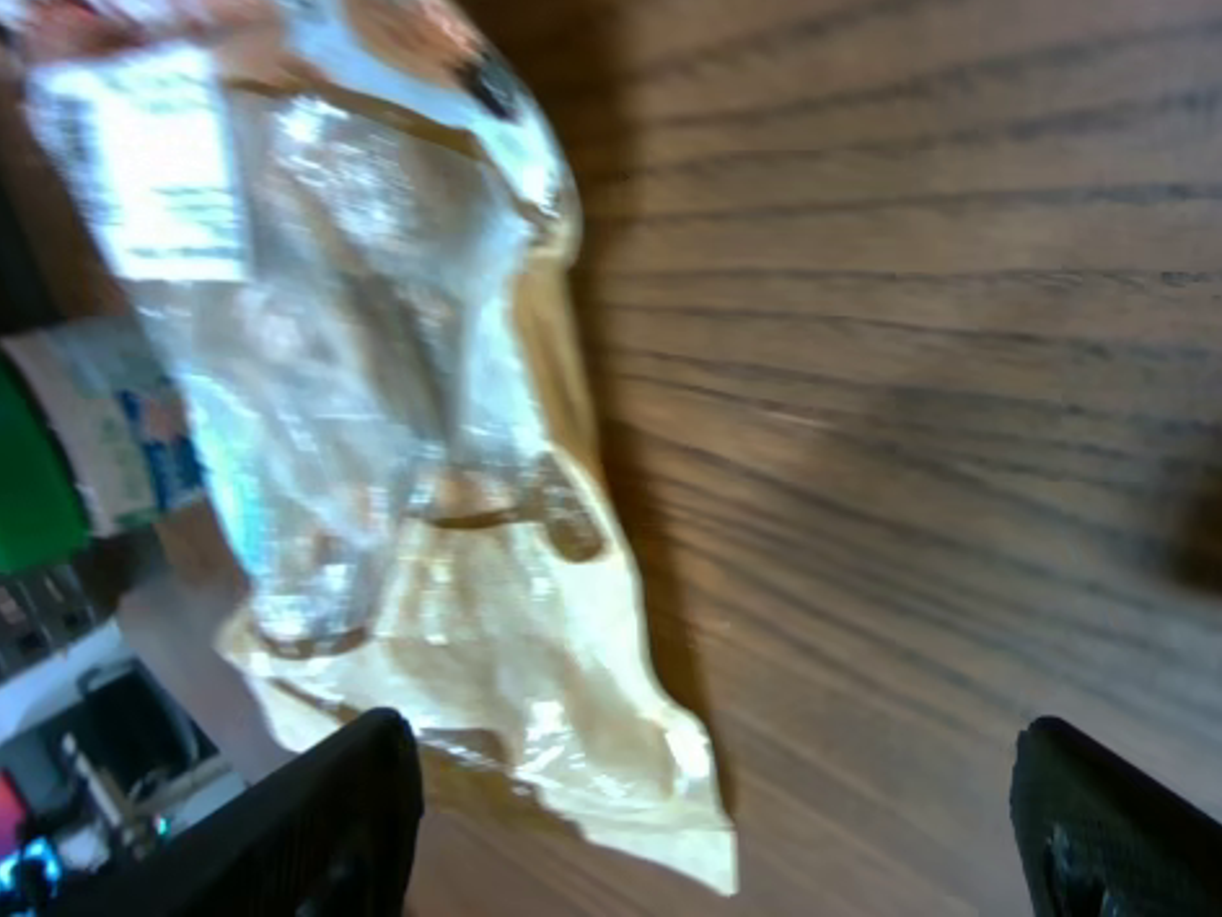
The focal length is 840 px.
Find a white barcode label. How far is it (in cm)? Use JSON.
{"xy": [128, 112], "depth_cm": 15.1}
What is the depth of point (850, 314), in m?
0.12
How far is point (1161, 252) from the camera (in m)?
0.09
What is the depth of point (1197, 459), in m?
0.10
